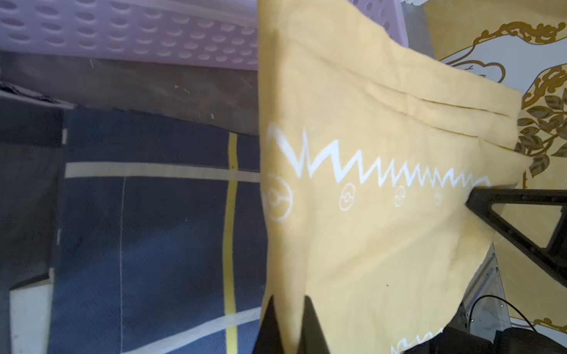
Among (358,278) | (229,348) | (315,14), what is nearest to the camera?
(315,14)

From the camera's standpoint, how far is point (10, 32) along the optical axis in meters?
0.136

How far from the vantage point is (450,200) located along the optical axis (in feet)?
0.610

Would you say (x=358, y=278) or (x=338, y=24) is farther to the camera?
(x=358, y=278)

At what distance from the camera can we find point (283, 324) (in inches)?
3.03

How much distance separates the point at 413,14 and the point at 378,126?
483 millimetres

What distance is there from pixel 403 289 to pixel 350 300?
0.201ft

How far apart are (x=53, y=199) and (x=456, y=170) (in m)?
0.255

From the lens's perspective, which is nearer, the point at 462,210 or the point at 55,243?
the point at 55,243

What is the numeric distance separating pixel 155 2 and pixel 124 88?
7.7 cm

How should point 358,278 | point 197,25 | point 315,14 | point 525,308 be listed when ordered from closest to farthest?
point 315,14, point 358,278, point 197,25, point 525,308

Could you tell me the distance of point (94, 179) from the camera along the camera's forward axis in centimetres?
15.5

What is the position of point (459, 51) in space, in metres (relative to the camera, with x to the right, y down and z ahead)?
(0.378, -0.252, 0.537)

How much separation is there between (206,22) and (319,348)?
0.169m

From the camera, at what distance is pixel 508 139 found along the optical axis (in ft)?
0.686

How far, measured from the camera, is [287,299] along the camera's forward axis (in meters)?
0.078

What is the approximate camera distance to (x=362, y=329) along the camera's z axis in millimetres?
149

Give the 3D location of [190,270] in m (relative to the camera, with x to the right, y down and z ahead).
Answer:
(-0.067, 0.063, 0.190)

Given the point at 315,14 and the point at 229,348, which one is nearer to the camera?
the point at 315,14

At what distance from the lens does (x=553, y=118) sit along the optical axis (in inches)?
17.87

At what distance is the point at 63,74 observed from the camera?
0.550 ft

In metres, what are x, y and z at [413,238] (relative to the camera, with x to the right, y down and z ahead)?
(0.085, 0.037, 0.169)

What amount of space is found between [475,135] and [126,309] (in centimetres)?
25.7
